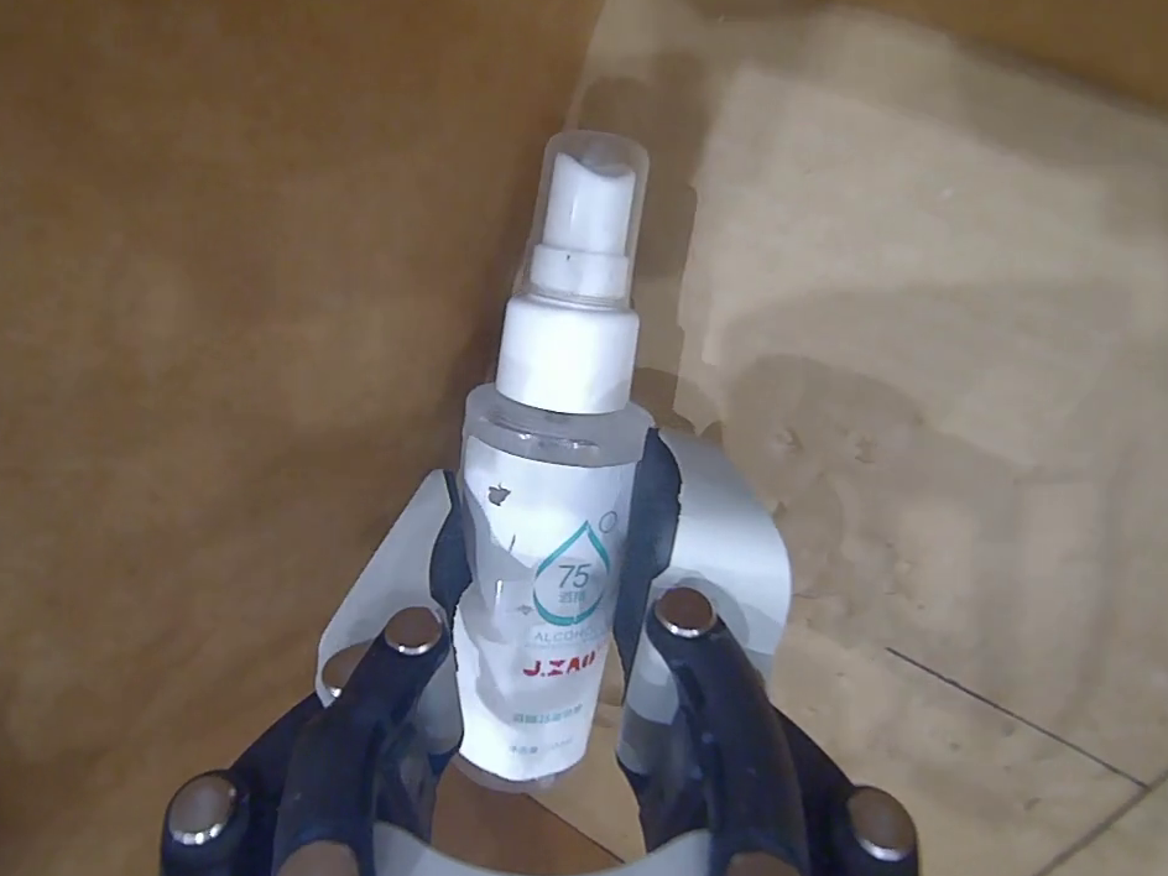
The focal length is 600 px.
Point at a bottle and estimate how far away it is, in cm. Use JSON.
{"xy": [553, 442], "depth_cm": 10.9}
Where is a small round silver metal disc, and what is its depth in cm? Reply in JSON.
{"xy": [201, 809], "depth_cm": 6.8}
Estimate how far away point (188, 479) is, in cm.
8.2
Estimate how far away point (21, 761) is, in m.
0.078
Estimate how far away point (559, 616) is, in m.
0.118
